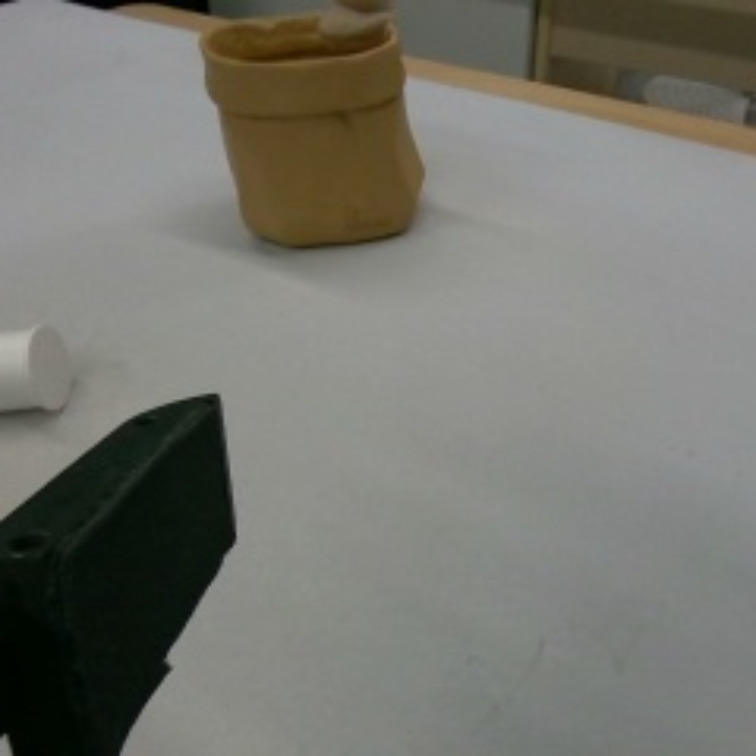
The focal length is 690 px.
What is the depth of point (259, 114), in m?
0.25
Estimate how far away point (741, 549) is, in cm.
17.9
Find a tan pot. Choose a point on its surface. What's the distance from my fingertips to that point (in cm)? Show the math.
Where the fingertips would meet: at (522, 417), depth ≈ 11.2 cm
Tan pot: at (303, 89), depth ≈ 24.1 cm
Ahead = object depth - fingertip depth = 24.1 - 11.2 = 12.9 cm
Right of the fingertips ≈ -6.7 cm
Down from the fingertips ≈ -10.8 cm
Total distance = √(ahead² + right² + down²) = √(12.9² + (-6.7)² + (-10.8)²) = 18.1 cm
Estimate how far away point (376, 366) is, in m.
0.23
